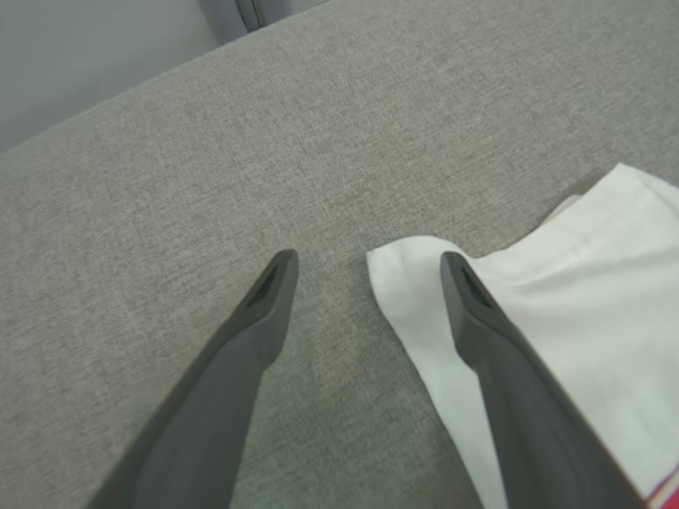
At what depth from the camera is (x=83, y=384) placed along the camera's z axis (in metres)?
0.125

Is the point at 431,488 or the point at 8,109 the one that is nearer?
the point at 431,488

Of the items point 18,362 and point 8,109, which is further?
point 8,109

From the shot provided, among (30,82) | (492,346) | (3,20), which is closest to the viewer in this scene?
(492,346)

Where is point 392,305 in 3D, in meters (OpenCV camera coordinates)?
(0.019, 0.018, 0.123)

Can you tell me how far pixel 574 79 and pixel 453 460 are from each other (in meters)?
0.166

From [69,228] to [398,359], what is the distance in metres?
0.138

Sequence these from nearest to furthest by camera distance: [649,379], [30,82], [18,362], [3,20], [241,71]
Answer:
1. [649,379]
2. [18,362]
3. [241,71]
4. [3,20]
5. [30,82]

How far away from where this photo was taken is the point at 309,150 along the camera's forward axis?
142 millimetres

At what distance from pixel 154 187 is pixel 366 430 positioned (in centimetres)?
12.4

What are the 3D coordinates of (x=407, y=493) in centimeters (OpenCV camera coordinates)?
(2.3, 7.9, 11.4)

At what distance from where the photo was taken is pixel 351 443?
117 millimetres

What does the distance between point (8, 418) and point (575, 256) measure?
0.213 m

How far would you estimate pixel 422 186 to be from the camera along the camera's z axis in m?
0.135

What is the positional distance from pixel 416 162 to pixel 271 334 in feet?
0.297

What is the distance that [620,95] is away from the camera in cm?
14.2

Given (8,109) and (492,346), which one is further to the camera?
(8,109)

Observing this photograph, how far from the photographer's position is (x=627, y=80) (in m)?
0.144

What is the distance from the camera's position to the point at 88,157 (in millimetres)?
151

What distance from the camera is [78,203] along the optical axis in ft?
0.471

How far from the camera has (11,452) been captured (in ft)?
0.400

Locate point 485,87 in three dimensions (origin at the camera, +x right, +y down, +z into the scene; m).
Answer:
(0.064, -0.074, 0.145)

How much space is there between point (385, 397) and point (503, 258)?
0.219 ft
